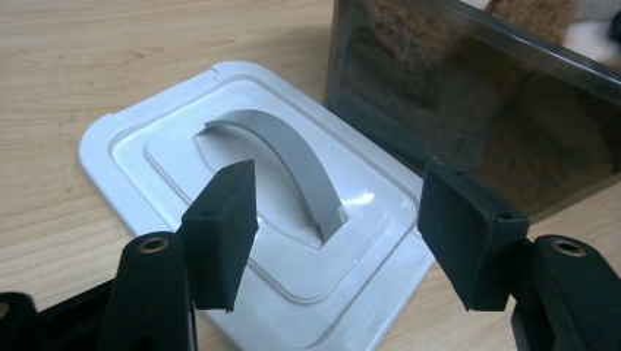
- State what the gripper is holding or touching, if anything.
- Nothing clearly; its fingers are open.
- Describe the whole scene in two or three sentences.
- A white plastic lid with a raised grey arched handle lies on a light wood-grain surface. Beside it, at the upper right, is a dark translucent bin with brown and white fluffy-looking things inside. Two black gripper fingers reach in from the bottom of the view.
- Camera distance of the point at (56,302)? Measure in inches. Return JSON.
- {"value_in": 6.8}
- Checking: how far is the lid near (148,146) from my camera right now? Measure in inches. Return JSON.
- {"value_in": 9.1}
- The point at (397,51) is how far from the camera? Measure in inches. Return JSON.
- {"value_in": 7.9}
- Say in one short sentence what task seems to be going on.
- The gripper seems to be about to grasp the lid's handle, or to have just let it go.
